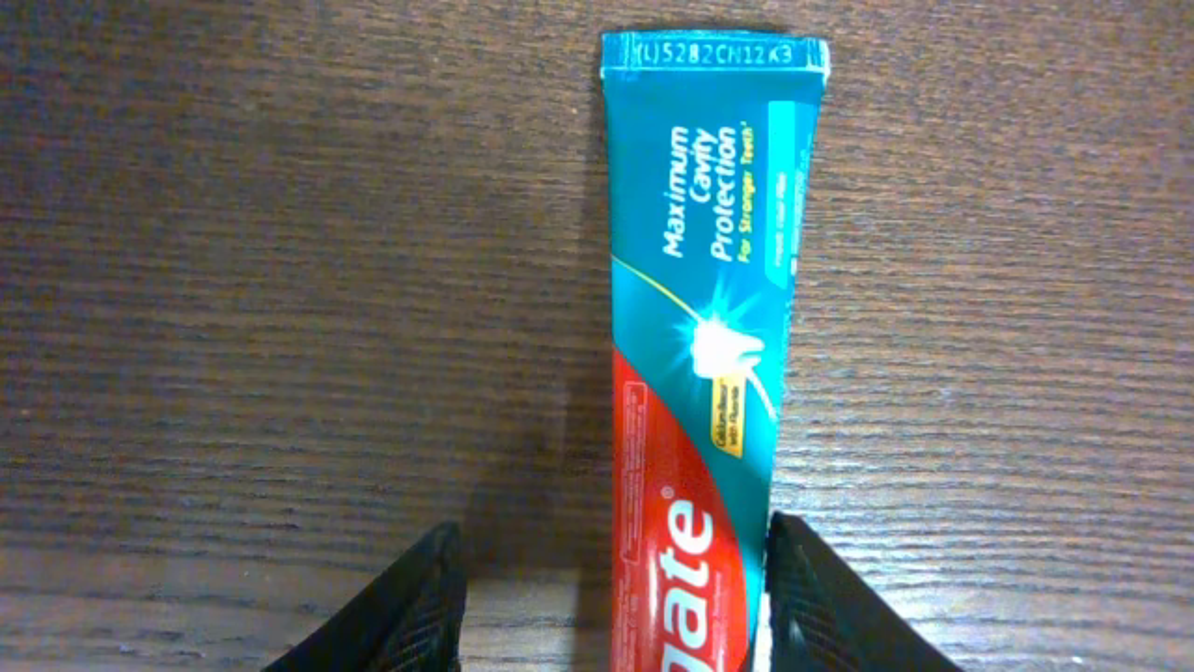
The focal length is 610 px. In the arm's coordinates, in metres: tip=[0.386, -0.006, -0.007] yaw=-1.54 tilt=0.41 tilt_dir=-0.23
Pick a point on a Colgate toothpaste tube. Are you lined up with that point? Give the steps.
Colgate toothpaste tube: pixel (715, 92)
Going straight down, the gripper lands at: (586, 542)
Error right in the image ~ 0.017 m
Error up in the image ~ 0.071 m
Image right, in the arm's axes = (cos(yaw), sin(yaw)) = (cos(-1.54), sin(-1.54)) = (0.031, -1.000)
Image up, in the arm's axes = (-sin(yaw), cos(yaw)) = (1.000, 0.031)
Move = error right * image right + error up * image up = 0.017 * (0.031, -1.000) + 0.071 * (1.000, 0.031) = (0.072, -0.015) m
New position = tip + move = (0.386, -0.006) + (0.072, -0.015) = (0.458, -0.021) m
Distance to move = sqrt(0.072**2 + (-0.015)**2) = 0.074 m
Lined up (within 0.02 m)? 0.074 >= 0.02, so no
